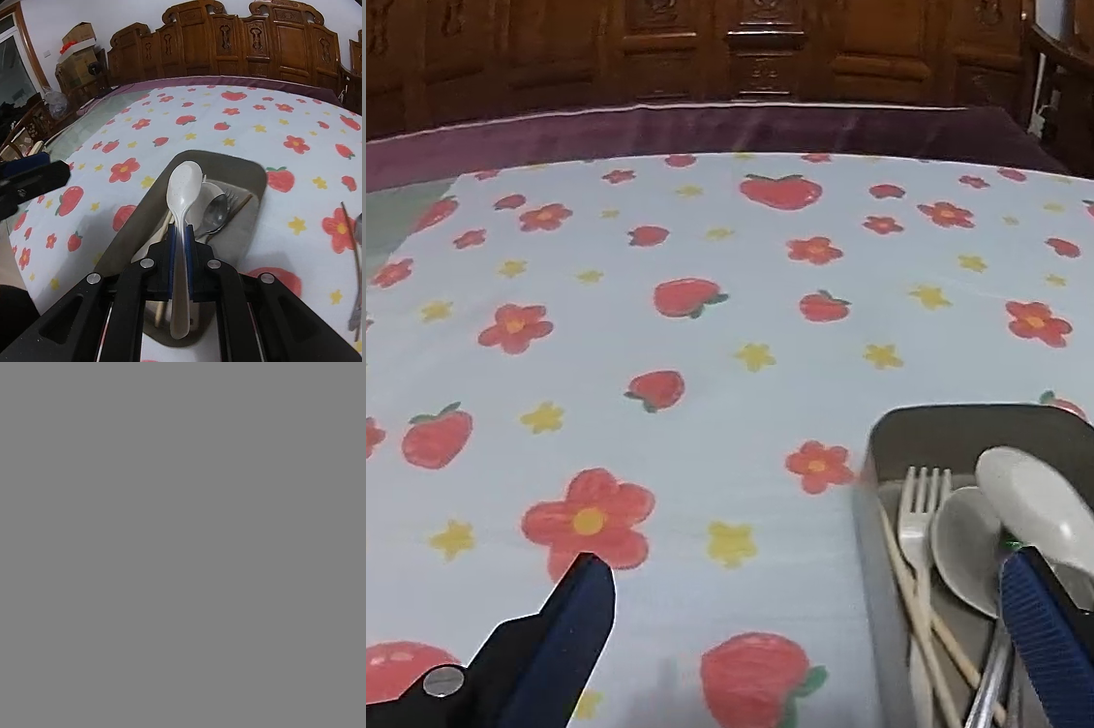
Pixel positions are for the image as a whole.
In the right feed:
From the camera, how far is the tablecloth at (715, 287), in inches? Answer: 17.4
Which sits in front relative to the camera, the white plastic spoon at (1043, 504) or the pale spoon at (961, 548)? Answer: white plastic spoon
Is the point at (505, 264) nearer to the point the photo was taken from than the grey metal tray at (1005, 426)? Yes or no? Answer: no
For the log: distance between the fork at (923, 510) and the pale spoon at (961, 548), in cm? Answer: 2.9
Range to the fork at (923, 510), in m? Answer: 0.264
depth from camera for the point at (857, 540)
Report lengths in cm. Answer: 27.6
